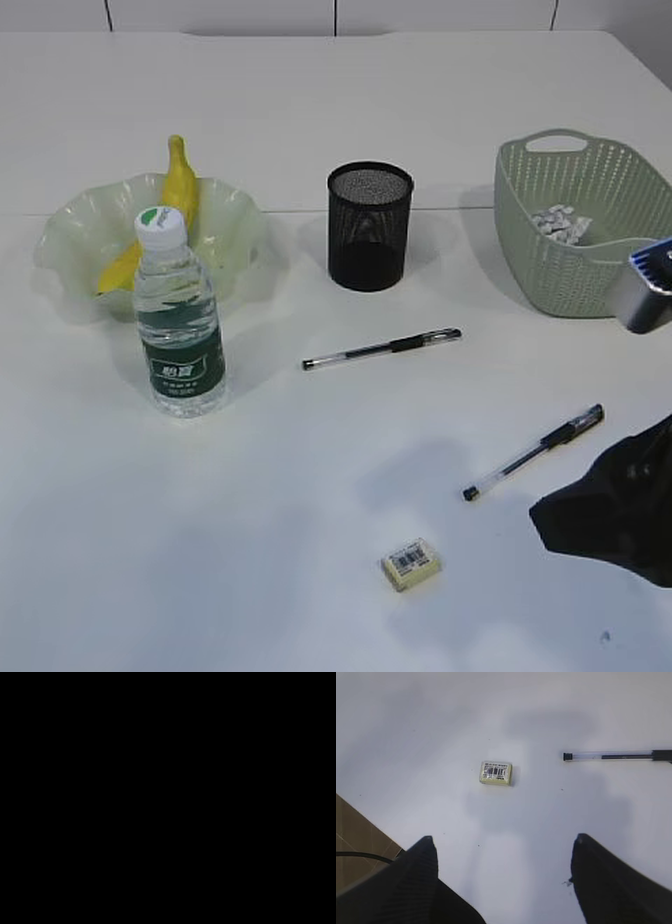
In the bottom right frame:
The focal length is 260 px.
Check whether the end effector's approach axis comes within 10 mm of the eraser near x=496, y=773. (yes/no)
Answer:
no
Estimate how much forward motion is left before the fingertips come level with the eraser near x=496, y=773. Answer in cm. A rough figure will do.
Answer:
15
